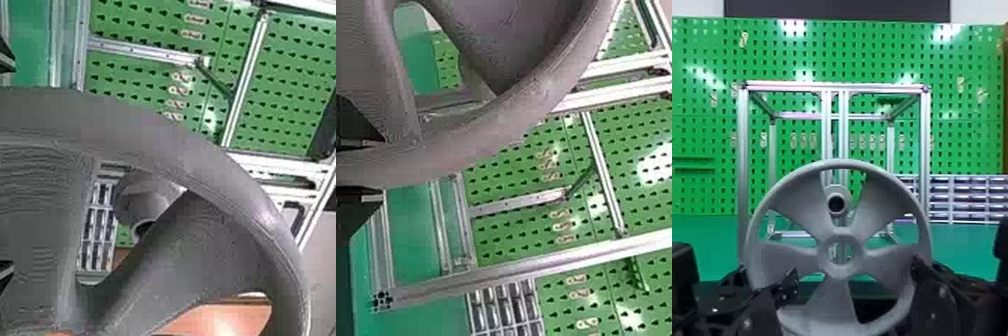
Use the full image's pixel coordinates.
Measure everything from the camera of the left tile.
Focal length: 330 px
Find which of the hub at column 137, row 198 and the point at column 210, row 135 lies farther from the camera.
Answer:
the point at column 210, row 135
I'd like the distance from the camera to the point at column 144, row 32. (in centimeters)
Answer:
approximately 110.1cm
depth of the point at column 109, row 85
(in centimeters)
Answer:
approximately 117.1cm
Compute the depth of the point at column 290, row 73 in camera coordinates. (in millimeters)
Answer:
approximately 1244mm
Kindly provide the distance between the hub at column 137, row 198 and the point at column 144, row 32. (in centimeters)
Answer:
approximately 93.9cm
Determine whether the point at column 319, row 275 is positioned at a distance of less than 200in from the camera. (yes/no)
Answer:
yes
